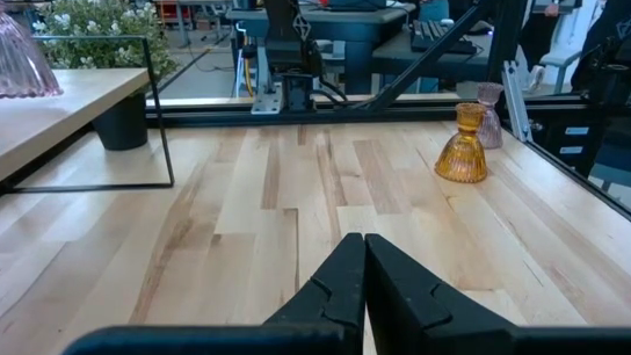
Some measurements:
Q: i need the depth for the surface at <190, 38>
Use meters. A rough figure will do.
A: 4.57 m
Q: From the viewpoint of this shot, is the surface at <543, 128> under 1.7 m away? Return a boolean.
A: True
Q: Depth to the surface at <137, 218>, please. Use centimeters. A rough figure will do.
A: 42 cm
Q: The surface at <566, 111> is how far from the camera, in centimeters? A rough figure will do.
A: 68 cm
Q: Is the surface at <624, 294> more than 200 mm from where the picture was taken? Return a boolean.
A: True
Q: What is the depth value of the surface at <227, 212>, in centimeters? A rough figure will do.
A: 43 cm
